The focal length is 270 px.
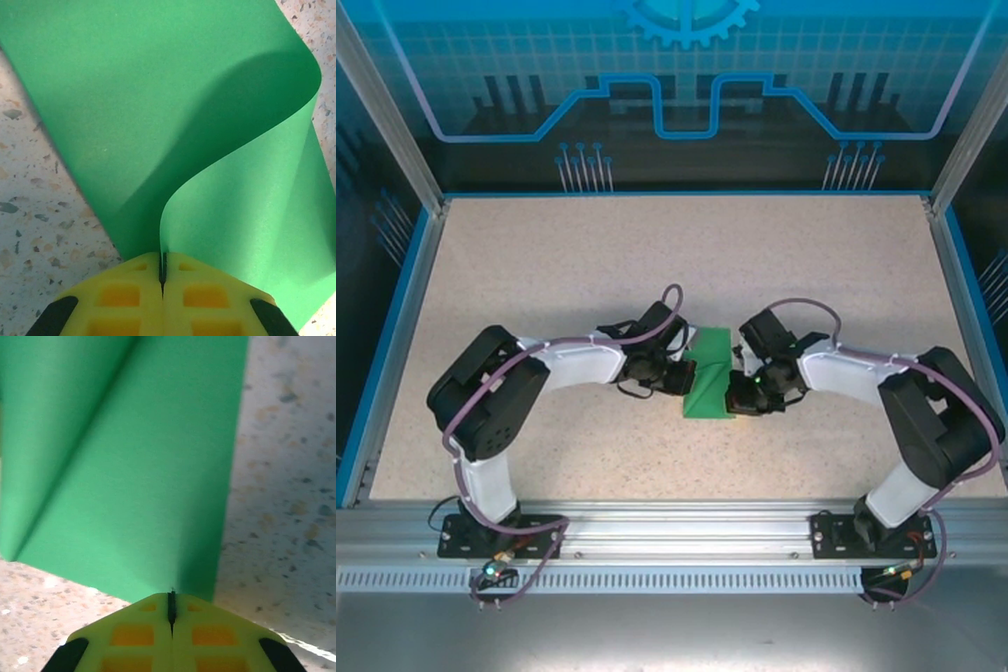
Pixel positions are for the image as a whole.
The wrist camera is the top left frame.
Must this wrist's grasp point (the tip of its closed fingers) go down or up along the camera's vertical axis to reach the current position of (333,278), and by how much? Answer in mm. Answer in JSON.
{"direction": "down", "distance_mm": 19}

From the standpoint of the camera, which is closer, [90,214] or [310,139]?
[90,214]

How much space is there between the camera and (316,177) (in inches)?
4.76

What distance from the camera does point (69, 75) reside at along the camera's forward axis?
0.254 feet

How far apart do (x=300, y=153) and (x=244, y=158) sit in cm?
3.1

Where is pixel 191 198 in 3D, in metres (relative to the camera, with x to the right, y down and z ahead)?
(0.008, 0.011, 0.095)

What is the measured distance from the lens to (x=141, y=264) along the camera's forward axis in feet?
0.26

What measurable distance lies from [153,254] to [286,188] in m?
0.06

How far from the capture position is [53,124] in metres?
0.08

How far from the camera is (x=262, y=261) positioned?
111mm

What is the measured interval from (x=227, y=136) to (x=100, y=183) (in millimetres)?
49

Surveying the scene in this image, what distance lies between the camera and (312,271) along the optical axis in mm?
126

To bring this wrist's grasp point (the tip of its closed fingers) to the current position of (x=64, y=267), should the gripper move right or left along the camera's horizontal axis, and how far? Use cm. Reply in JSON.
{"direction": "left", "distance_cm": 3.0}

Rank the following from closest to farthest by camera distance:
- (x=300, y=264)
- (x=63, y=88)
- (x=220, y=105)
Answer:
(x=63, y=88), (x=220, y=105), (x=300, y=264)

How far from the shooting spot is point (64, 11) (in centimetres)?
7.5

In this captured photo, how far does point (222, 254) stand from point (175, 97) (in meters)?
0.06

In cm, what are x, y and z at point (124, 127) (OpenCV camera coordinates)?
(-1.4, -1.3, 8.5)

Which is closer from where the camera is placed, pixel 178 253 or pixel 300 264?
pixel 178 253

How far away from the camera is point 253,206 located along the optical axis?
0.343 feet

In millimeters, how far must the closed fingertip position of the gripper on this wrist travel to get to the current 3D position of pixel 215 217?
25

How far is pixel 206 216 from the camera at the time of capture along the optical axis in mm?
97

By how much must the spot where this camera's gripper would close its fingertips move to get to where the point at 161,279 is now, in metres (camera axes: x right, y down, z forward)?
(0.000, -0.004, -0.019)

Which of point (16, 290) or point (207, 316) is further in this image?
point (16, 290)

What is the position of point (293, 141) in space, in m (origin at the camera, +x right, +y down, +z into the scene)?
(0.050, -0.010, 0.110)

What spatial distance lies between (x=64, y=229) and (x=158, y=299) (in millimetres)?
38

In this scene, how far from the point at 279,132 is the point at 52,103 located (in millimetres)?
81

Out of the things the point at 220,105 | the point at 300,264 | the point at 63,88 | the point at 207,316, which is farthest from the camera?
the point at 300,264
